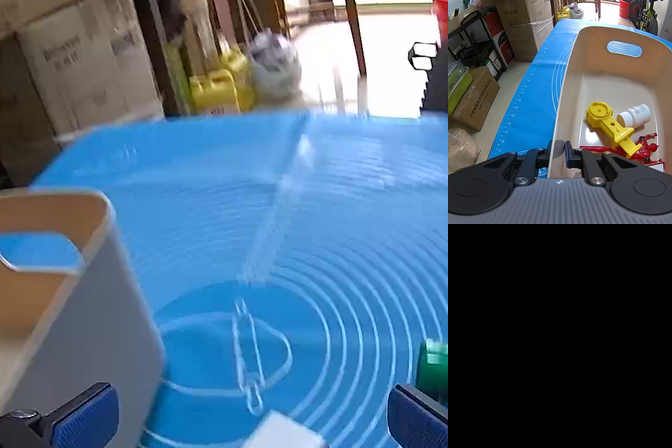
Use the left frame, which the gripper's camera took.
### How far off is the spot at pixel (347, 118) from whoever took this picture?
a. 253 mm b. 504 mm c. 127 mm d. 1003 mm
b. 504 mm

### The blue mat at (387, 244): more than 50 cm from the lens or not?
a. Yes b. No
b. No

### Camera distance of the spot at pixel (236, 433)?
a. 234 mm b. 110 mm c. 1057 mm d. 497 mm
a. 234 mm

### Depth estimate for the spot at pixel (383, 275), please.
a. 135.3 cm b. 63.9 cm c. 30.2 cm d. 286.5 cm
c. 30.2 cm

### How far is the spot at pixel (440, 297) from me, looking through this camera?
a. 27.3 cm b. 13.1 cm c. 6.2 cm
a. 27.3 cm

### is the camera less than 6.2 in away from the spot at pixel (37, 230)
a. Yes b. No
b. No

